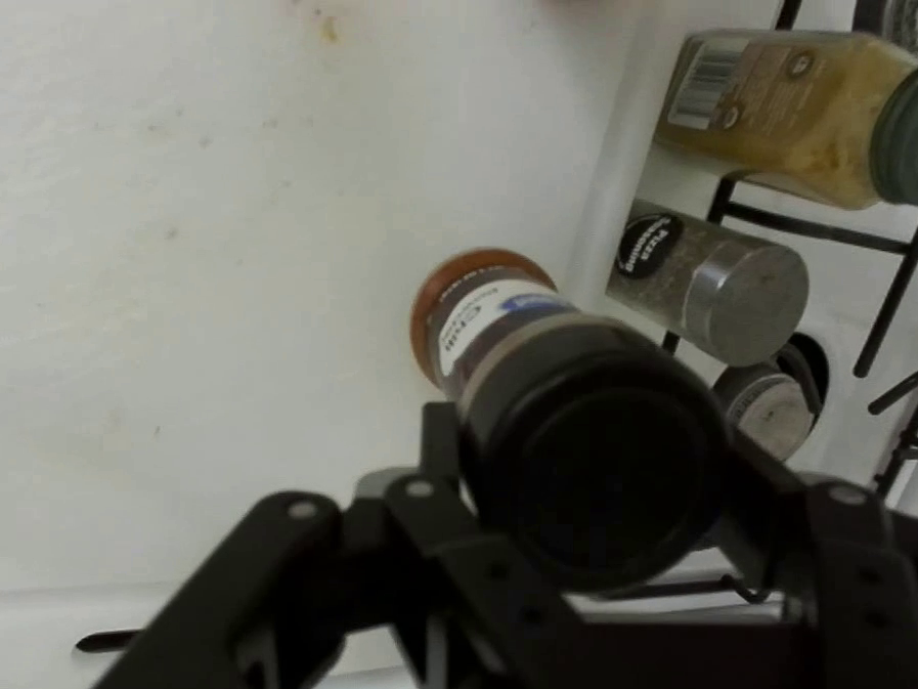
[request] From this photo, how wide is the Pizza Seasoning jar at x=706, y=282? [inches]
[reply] The Pizza Seasoning jar at x=706, y=282: about 1.7 in.
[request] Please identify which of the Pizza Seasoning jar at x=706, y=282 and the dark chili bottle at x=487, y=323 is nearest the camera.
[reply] The closer one is the dark chili bottle.
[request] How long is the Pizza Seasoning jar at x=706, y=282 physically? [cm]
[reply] I'd guess 6.9 cm.
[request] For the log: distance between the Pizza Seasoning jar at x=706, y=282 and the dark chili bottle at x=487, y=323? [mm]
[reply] approx 116 mm
